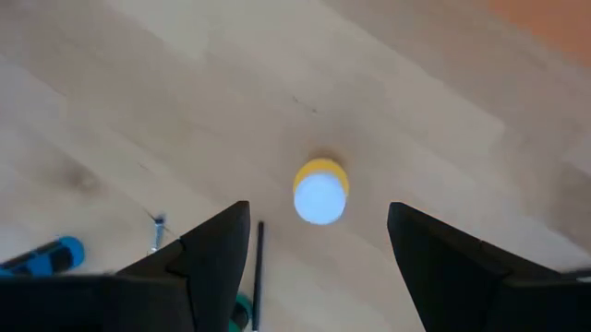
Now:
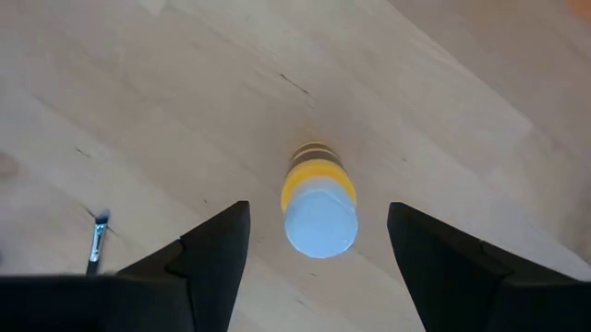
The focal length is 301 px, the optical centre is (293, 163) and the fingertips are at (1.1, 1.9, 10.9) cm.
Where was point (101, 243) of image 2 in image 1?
[159, 239]
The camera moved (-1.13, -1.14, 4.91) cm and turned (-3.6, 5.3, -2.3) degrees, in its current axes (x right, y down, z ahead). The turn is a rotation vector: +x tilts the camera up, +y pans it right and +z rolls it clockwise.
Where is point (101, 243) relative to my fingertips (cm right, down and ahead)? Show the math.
Same point in image 1: (159, 239)
Lens distortion: small
With the camera's turn undone = (159, 239) rotated by (3.6, -5.3, 2.3) degrees = (124, 216)
Disparity in y = 216 - 243 = -27 px
Pixels from centre = 216 - 163 = 53 px
Depth = (focal length * move down - pixels from centre * move ahead) / disparity = (301 * (-1.14) - 53 * 4.91) / (-27) = (-343.14 - 260.23) / (-27) = -603.37 / (-27) = 22.3 cm
Right of the camera: about -14.4 cm
Down from the camera: about 6.0 cm
Offset = (right, down, depth) - fingertips = (-14.4, 6.0, 22.3) - (1.1, 1.9, 10.9) = (-15.5, 4.1, 11.4) cm
Is that point where the fingertips would close? no
